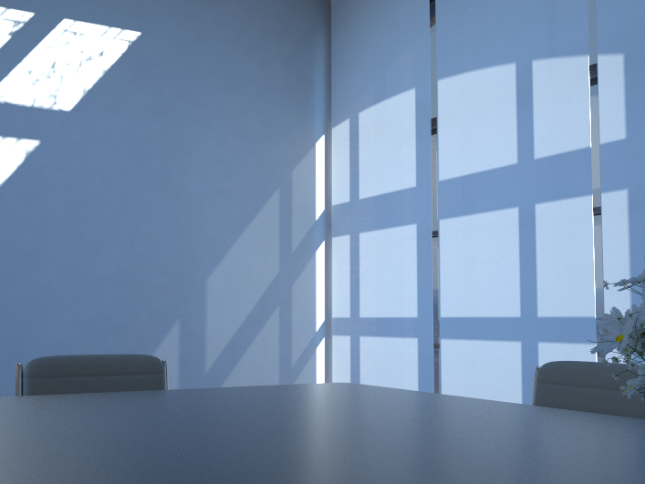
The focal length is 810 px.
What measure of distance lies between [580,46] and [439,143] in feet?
3.87

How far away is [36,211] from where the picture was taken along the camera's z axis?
17.2 feet

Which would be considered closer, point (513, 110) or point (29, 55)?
point (513, 110)

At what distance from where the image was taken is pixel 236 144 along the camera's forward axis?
6.03 m

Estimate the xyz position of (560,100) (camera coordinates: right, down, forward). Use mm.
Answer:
(1270, -754, 4383)

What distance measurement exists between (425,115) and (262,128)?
54.5 inches

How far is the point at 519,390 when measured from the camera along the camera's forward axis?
452 cm

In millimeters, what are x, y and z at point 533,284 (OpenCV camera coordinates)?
(1156, 236, 4480)

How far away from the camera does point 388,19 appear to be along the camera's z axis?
19.0 feet

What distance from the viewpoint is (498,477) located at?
1246mm

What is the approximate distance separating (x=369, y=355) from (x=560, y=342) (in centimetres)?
177

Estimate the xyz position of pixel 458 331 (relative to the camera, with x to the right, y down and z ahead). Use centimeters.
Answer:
(83, 55, 498)

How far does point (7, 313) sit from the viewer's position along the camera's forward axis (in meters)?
5.08

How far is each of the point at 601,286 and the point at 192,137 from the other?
296 centimetres

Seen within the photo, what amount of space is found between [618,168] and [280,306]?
9.38 feet

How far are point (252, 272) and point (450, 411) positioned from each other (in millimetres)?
3976

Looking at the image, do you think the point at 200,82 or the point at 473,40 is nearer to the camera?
the point at 473,40

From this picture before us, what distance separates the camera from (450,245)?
5.09 meters

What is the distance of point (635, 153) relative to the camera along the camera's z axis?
3.96 metres

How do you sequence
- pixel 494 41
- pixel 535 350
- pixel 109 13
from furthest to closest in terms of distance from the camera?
pixel 109 13
pixel 494 41
pixel 535 350

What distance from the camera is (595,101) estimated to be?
16.1 ft

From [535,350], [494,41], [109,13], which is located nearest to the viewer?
[535,350]

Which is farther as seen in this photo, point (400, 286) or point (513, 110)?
point (400, 286)
